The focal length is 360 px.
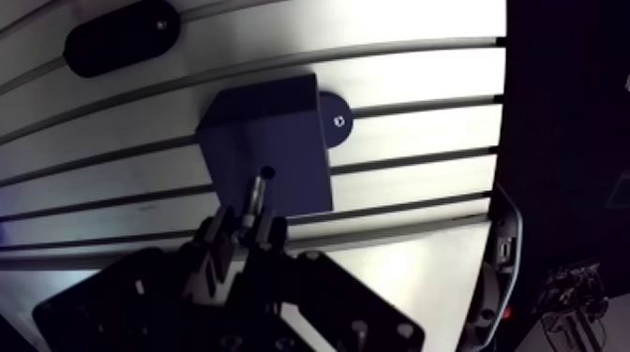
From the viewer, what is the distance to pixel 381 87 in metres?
0.26

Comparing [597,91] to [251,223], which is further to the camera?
[597,91]

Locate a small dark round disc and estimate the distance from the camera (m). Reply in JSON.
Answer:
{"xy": [336, 122], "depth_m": 0.269}

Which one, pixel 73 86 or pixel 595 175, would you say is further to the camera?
pixel 595 175

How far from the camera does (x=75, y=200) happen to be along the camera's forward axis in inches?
12.68

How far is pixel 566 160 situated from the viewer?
1436mm

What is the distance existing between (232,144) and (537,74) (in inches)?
56.71

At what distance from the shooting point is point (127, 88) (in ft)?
0.84

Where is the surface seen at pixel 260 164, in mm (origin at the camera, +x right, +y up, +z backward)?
(-31, 13, -219)

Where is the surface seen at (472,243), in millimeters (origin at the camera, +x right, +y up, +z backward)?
(168, -61, -346)

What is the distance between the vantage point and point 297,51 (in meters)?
0.25

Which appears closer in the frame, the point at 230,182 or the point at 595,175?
the point at 230,182

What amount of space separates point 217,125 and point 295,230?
16.7 cm

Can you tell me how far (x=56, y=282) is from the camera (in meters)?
0.38

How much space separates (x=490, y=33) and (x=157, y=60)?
0.849ft

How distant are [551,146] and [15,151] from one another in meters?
1.81

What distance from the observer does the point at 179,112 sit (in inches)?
10.78

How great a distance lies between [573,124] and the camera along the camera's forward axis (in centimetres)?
132.6
